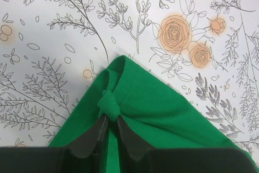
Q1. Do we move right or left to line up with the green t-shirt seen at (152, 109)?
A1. Right, judging by the image.

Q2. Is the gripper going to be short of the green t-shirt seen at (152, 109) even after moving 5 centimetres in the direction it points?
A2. no

